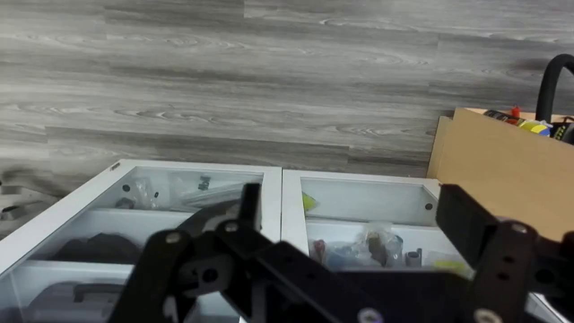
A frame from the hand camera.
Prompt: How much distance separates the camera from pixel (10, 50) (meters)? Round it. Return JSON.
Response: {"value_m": 1.2}

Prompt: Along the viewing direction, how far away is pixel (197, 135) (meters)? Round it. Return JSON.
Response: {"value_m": 1.3}

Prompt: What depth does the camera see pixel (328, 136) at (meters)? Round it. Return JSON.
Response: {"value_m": 1.3}

